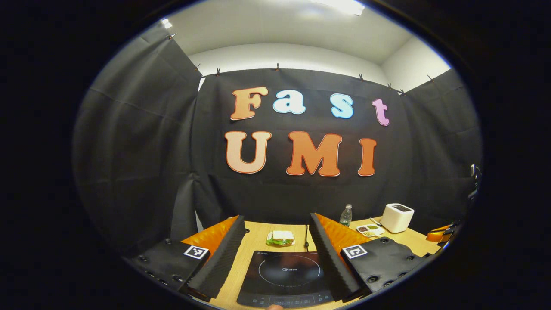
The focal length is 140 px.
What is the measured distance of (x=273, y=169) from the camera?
34.37 inches

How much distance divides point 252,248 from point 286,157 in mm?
624

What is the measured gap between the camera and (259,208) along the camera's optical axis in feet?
2.80

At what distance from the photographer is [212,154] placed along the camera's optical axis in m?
0.91

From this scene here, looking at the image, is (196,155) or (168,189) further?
(196,155)

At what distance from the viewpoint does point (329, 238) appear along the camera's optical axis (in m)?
0.09

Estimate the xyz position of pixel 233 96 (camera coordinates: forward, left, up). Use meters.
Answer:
(0.949, 0.333, 0.542)

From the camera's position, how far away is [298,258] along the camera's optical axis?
36.5cm

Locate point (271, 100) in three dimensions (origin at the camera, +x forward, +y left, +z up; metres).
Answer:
(0.929, 0.034, 0.469)

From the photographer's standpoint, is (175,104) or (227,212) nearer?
(175,104)

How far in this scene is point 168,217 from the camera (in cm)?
52.9

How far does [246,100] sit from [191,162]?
65.5cm

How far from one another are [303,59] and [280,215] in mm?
1707

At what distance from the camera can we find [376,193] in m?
0.81

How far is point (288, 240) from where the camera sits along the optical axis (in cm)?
48.7

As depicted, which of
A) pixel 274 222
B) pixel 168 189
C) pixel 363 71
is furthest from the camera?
pixel 363 71

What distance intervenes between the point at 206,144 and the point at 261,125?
1.439 feet
